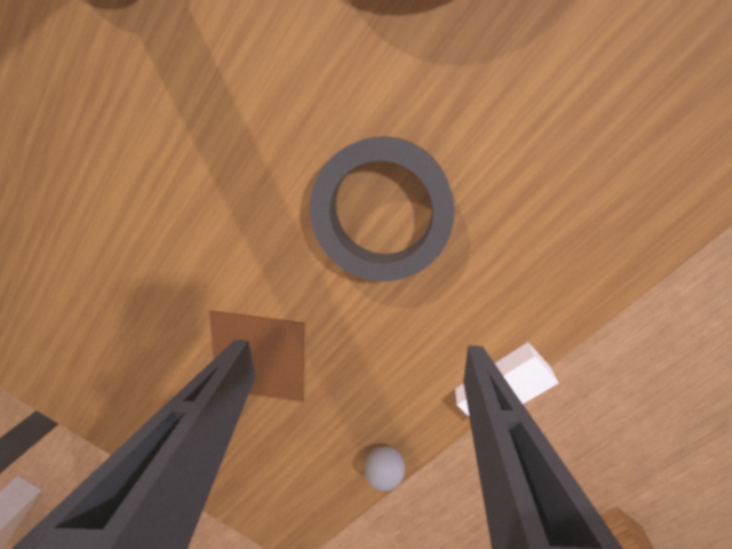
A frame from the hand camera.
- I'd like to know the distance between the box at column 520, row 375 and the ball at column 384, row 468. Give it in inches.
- roughly 6.1 in
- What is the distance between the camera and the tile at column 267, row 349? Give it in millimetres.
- roughly 370 mm
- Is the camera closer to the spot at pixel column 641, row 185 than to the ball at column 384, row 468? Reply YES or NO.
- YES
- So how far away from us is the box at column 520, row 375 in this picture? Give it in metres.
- roughly 0.318 m
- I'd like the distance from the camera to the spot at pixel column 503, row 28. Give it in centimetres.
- roughly 25.0 cm
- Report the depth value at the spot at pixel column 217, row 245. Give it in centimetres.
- roughly 33.9 cm
